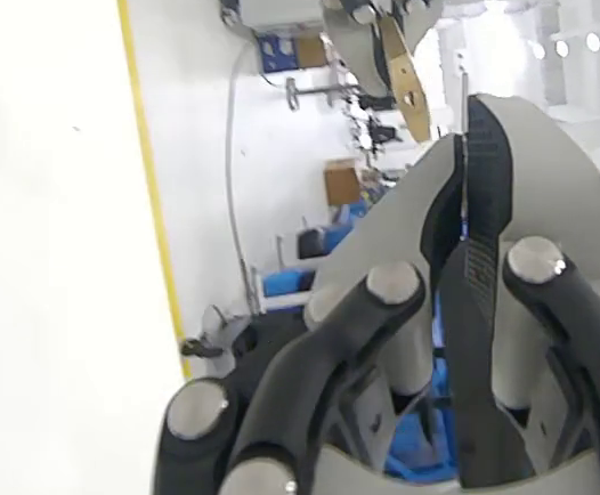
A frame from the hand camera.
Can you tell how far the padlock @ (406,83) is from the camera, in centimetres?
22.3 cm.
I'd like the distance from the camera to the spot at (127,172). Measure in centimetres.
55.9 cm.
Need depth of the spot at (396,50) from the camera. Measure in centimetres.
22.1 cm.
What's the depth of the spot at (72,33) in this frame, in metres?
0.477 m.
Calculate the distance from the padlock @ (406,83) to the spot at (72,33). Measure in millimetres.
360 mm.
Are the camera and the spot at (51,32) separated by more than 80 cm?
No.
